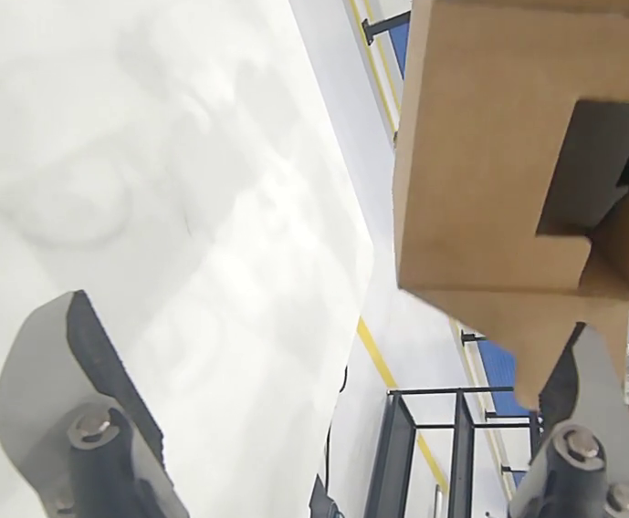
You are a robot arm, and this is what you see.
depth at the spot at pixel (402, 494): 2.023 meters
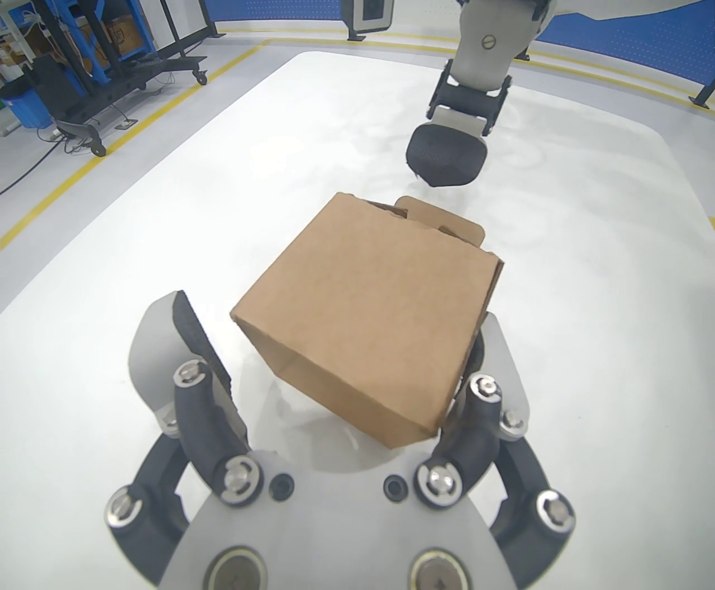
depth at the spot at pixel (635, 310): 0.190 meters
